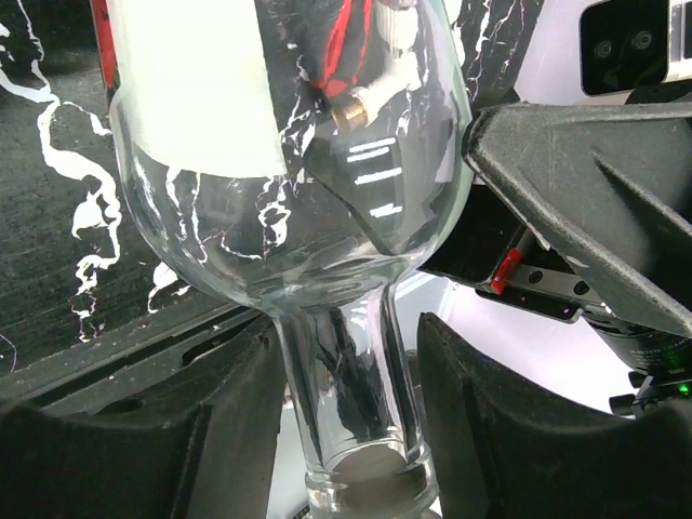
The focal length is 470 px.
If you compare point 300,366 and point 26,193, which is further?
point 26,193

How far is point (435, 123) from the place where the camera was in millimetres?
113

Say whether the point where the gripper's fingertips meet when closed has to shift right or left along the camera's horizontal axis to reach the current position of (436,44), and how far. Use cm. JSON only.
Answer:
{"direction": "right", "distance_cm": 2.0}

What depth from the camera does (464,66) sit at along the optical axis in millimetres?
365

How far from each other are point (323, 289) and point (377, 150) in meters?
0.036

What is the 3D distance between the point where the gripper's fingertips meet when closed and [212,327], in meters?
0.208

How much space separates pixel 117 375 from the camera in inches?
11.61

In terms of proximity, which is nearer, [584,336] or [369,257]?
[369,257]

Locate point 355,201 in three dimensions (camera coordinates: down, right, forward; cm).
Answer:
(-1.4, 0.2, 11.1)

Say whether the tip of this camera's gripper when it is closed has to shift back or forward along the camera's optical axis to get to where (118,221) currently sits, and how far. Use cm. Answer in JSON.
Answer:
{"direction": "forward", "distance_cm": 8.7}

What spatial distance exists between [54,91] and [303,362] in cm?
15.2

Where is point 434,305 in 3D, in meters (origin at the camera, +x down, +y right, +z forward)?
(0.060, 0.116, 0.611)

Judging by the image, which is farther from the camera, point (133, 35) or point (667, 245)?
point (667, 245)

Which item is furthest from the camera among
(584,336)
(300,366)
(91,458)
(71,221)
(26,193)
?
(584,336)

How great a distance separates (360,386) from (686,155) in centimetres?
11.6

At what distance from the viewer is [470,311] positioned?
2.097 ft

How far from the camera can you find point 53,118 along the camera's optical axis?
0.191 m

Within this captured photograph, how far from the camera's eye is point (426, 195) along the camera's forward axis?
116 mm

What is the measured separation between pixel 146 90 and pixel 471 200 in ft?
0.494

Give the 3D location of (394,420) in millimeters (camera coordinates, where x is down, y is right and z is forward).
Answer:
(44, 13, 127)

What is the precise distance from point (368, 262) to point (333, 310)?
0.62 inches

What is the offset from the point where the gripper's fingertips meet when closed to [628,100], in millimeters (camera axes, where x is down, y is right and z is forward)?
(-84, 113, 37)

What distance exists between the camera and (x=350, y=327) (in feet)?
0.399

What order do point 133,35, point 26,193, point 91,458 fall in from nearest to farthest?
point 91,458 < point 133,35 < point 26,193

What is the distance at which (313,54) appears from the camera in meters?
0.105

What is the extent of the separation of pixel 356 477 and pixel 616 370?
49.7 cm

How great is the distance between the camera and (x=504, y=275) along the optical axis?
0.618 feet
